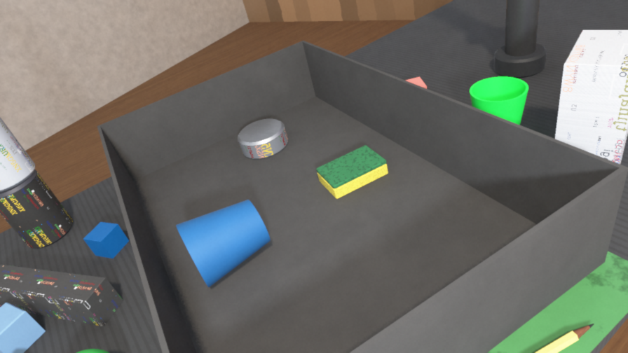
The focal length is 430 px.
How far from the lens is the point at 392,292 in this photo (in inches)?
18.14

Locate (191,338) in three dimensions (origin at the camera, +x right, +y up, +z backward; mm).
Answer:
(-134, -178, -471)

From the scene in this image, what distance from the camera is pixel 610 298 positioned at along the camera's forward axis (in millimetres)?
404

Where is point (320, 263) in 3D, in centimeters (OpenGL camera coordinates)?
(0.8, -10.5, -51.6)

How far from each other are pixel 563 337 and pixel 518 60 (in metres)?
0.53

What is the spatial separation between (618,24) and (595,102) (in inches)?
22.39

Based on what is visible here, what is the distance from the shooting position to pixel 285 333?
17.68 inches

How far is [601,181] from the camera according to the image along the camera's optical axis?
1.185 feet

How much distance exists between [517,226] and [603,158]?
0.14 m

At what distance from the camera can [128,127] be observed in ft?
2.40

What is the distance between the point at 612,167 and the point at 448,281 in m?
0.19

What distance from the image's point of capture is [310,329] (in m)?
0.45

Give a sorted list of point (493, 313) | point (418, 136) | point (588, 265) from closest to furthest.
point (493, 313)
point (588, 265)
point (418, 136)

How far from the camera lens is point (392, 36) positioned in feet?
3.54

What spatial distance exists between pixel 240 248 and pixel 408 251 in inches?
7.76

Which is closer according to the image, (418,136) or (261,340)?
(261,340)

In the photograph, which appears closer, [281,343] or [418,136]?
[281,343]

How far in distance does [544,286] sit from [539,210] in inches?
4.55

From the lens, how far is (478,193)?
1.811 feet

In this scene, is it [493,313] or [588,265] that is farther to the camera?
[588,265]

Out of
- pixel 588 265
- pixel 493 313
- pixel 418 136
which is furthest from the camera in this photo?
pixel 418 136

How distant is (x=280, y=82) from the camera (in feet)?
2.74

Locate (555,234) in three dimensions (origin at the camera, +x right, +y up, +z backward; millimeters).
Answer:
(199, -48, -353)
